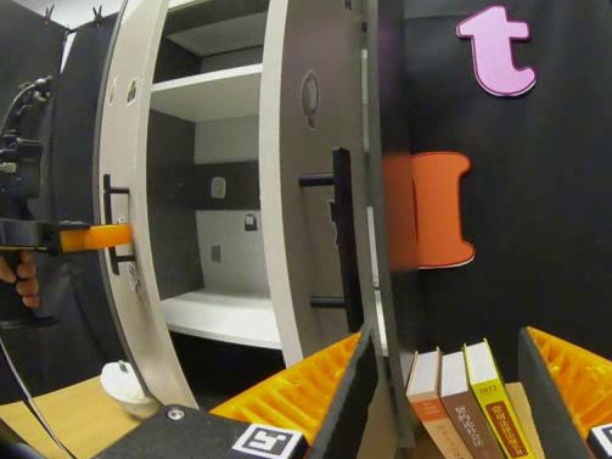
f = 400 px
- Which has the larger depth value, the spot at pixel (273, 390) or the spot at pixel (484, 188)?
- The spot at pixel (484, 188).
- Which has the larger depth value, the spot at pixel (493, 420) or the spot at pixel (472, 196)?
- The spot at pixel (472, 196).
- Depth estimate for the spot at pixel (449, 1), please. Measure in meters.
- Approx. 0.825 metres.
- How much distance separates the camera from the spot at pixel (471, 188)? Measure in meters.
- Approx. 0.852 metres.
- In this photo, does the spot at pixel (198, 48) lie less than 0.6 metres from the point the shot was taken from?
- No.
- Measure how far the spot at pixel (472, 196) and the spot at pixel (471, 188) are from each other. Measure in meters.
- Approx. 0.024 metres.
